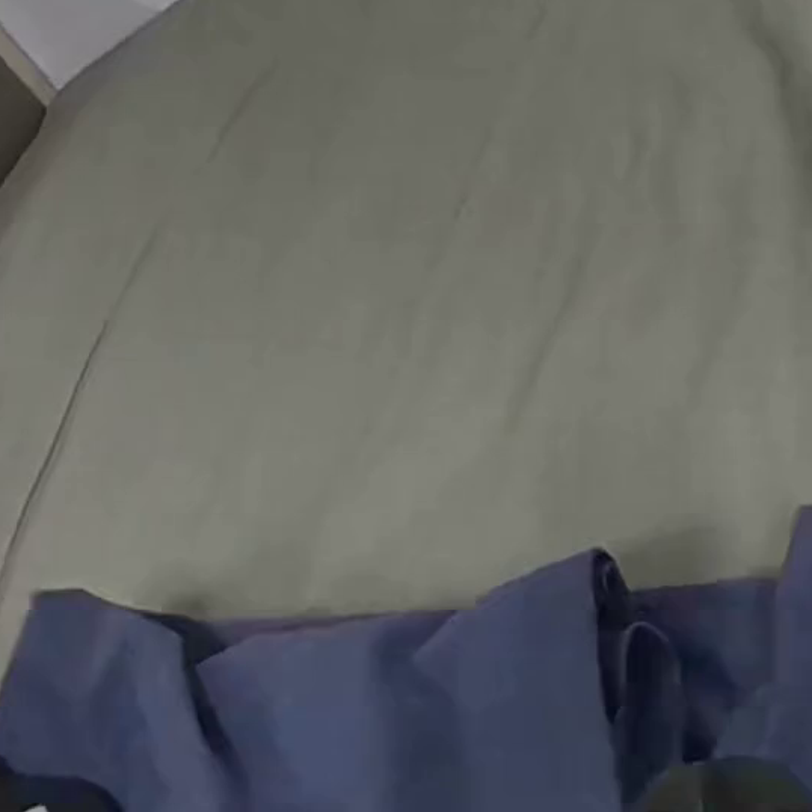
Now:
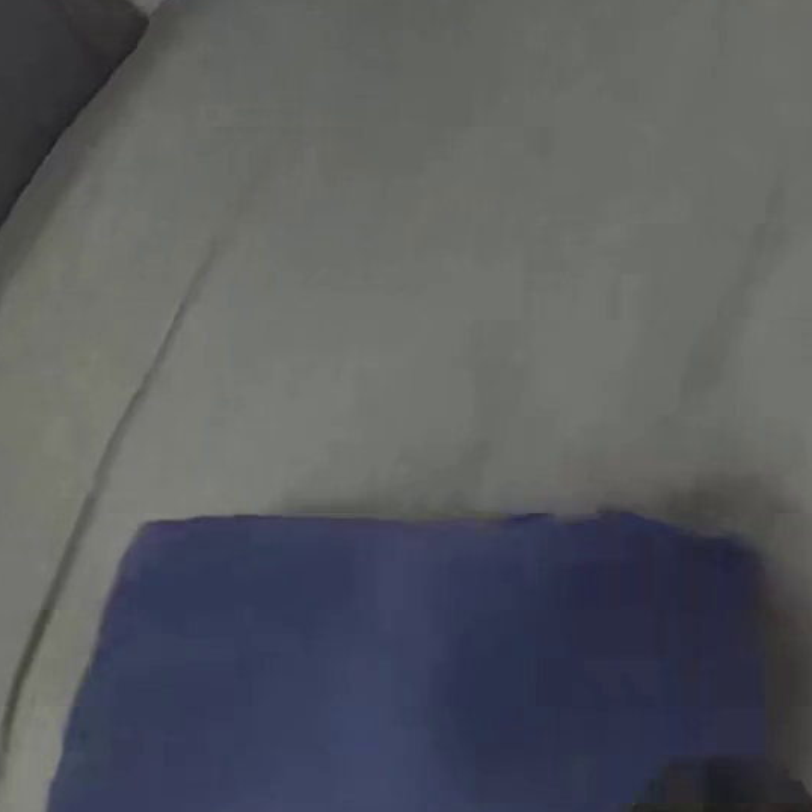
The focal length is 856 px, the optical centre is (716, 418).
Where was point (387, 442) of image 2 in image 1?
[249, 500]
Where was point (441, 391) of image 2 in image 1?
[294, 448]
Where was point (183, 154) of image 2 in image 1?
[76, 243]
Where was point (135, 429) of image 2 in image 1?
[37, 509]
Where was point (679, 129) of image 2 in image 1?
[505, 178]
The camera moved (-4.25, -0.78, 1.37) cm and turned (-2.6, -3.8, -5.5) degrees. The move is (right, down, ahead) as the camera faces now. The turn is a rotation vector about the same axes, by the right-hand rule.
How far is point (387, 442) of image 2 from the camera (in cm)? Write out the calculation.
In image 1: (249, 500)
Lens distortion: too large to triangulate
Estimated depth ≈ 30.5 cm
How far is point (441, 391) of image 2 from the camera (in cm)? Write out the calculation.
In image 1: (294, 448)
Lens distortion: too large to triangulate
Estimated depth ≈ 31.0 cm
